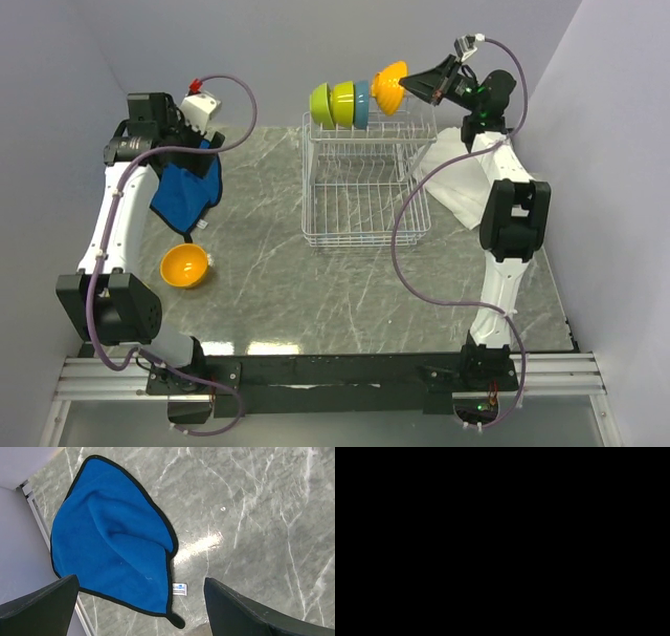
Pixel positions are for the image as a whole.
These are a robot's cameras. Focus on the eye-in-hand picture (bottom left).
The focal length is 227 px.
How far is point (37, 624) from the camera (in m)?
0.097
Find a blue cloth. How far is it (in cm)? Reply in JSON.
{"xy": [116, 547], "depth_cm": 38.8}
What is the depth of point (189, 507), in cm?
38.8
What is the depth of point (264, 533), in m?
0.352
